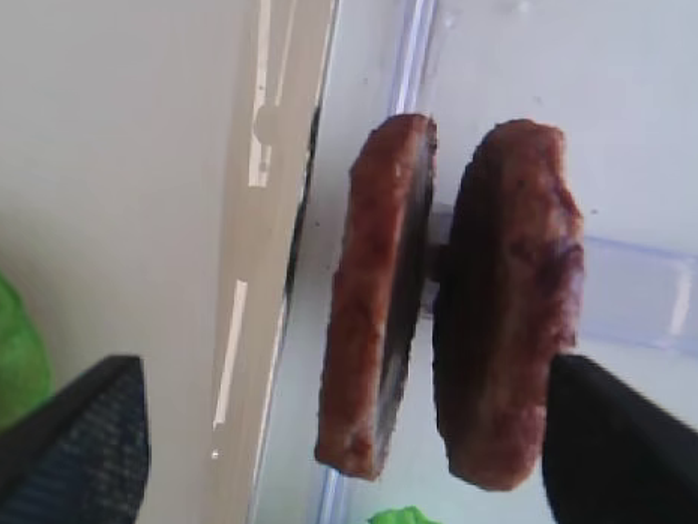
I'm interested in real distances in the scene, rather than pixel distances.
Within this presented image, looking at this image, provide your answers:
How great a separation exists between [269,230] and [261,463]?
0.262ft

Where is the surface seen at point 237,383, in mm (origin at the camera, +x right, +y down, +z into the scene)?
(-37, 40, 242)

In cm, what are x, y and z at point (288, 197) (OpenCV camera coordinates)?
(-1.9, -2.1, 23.2)

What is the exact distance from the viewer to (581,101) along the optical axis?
23.0 cm

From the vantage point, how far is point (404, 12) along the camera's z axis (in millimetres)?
226

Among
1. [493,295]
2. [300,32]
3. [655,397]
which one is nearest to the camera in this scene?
[493,295]

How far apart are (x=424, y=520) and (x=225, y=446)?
0.071 metres

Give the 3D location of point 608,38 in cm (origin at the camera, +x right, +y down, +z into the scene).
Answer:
(8.0, -6.9, 22.7)

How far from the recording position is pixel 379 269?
0.147 metres

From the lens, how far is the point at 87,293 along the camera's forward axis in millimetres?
236

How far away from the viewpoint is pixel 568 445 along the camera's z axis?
112mm

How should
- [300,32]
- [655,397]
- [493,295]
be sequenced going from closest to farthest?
1. [493,295]
2. [300,32]
3. [655,397]

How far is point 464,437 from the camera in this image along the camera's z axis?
16.4 cm

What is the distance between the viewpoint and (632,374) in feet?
0.805

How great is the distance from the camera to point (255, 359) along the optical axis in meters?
0.240

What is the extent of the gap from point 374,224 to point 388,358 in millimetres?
31

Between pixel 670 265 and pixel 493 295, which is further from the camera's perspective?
pixel 670 265

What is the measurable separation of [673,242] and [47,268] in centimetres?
20.1

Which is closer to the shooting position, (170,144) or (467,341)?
(467,341)

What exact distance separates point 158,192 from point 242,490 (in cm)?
10.3

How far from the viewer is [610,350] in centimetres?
24.4

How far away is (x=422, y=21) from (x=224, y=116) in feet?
0.223
